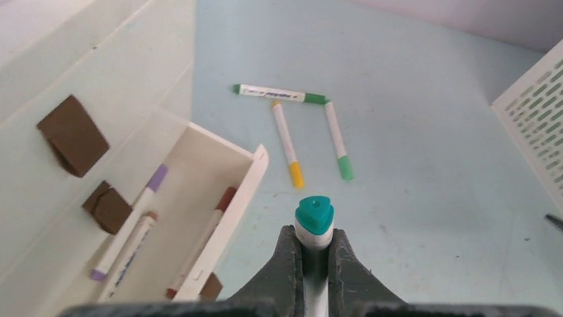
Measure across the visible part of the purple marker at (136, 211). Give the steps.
True size ≈ 12.1 cm
Endpoints: (95, 279), (165, 166)
Apparent size = √((165 - 95)² + (279 - 166)²) = 133 px
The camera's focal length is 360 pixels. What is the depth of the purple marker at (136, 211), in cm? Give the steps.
Depth = focal length · true size / apparent size = 360 · 12.1 / 133 = 32.8 cm
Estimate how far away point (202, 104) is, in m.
0.426
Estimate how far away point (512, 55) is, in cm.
74.6
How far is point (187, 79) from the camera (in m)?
0.271
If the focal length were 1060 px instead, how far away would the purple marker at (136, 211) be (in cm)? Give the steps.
Depth = focal length · true size / apparent size = 1060 · 12.1 / 133 = 96.4 cm
